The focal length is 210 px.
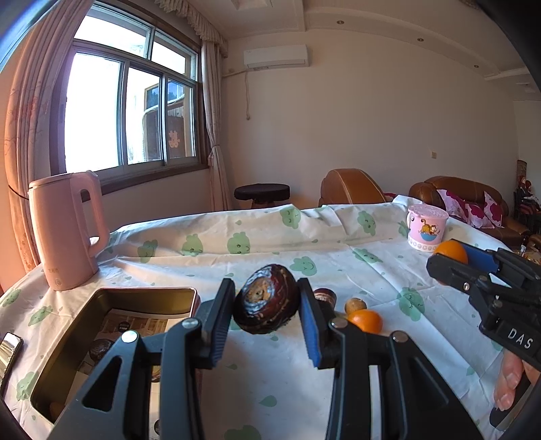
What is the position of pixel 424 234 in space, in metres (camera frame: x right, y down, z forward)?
(0.334, 0.006, 0.339)

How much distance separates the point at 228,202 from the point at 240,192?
421 millimetres

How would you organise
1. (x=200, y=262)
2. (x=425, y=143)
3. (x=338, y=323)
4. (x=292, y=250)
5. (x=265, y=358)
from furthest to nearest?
(x=425, y=143), (x=292, y=250), (x=200, y=262), (x=265, y=358), (x=338, y=323)

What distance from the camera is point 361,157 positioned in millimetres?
2208

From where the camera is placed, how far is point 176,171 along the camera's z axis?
67.05 inches

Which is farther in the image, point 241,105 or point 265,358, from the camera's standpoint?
point 241,105

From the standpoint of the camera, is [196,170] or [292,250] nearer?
[292,250]

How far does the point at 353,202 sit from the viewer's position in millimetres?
1203

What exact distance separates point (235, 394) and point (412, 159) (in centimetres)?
291.9

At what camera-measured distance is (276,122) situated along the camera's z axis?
2260mm

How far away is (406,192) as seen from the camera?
2.211 m

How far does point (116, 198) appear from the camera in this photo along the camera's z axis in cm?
106.4

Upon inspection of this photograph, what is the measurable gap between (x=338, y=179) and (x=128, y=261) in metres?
1.446

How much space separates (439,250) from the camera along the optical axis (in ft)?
0.374

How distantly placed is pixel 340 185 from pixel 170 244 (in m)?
1.293

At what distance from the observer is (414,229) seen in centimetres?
36.1

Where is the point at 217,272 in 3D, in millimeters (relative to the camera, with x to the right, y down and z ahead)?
(-75, 67, 325)

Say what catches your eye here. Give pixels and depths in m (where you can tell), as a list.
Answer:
- pink kettle (66,230)
- dark purple-brown fruit (265,302): 0.099 m
- small tan fruit (355,305): 0.210 m
- rectangular metal tin (85,325)
